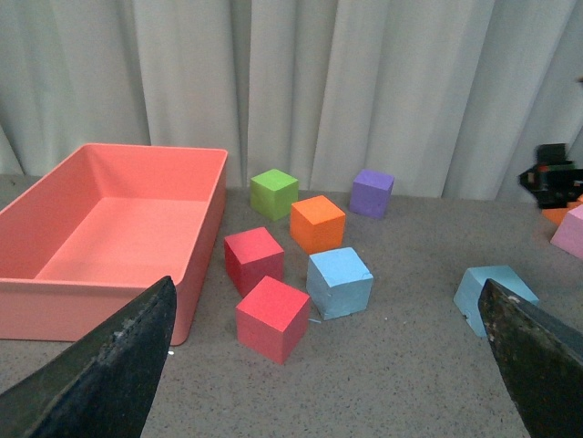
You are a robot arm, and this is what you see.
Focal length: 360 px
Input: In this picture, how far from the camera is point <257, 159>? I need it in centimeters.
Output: It's 68.7 cm away.
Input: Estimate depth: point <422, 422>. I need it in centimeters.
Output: It's 35.3 cm away.
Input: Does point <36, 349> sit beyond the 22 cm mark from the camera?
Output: Yes
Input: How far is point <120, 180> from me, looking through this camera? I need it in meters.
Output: Its depth is about 0.642 m.
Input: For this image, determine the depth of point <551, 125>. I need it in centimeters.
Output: I'd say 66.1 cm.
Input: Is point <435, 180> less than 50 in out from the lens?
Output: Yes
